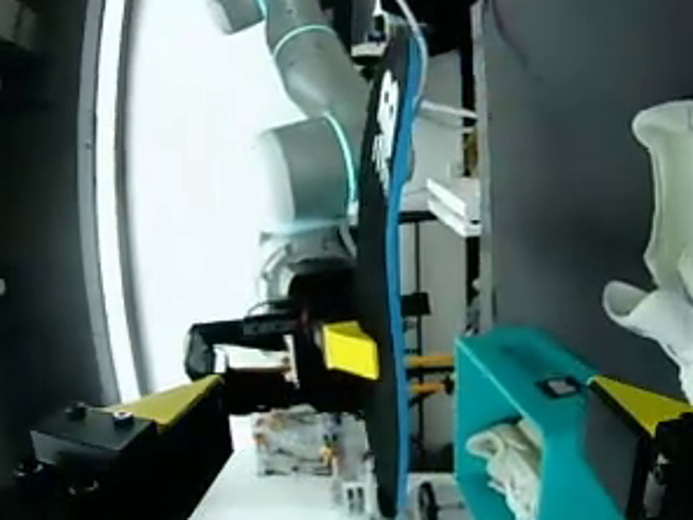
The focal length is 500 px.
Compared with pixel <331, 439>, is pixel <24, 256> closer to the camera?
Yes.

What's the distance from my viewpoint to pixel <410, 50>? Tell me briefly.
0.19 metres.

Let me know the depth of pixel <434, 134>. Tell me briefly.
Approximately 3.20 metres.

How long would a straight line from pixel <331, 439> to pixel <62, 38> be? Tell me briefly.
It comes to 3.33 metres.

What's farther from the viewpoint: pixel <62, 38> or pixel <565, 228>? Tell me briefly.
My answer is pixel <62, 38>.

How far away does pixel <256, 120> sit from the point where this was shot? Tell me briefly.
It's 3.11 metres away.

